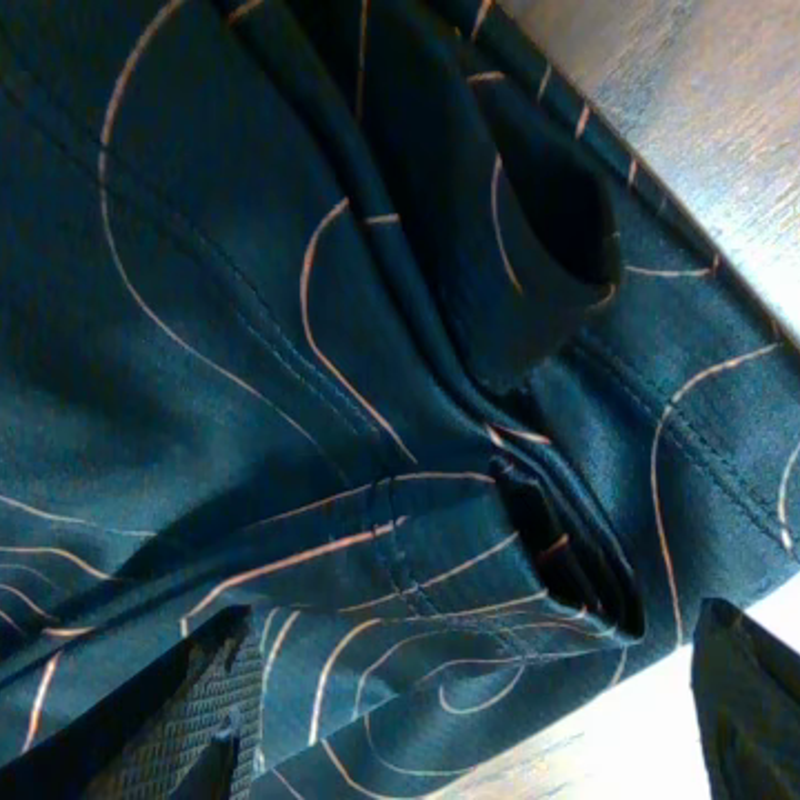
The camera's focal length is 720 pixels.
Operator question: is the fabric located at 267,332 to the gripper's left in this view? yep
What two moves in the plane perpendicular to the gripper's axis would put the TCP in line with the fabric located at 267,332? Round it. 0.03 meters left, then 0.04 meters up.
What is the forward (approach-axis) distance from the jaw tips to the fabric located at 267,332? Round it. Approx. 0.02 meters.
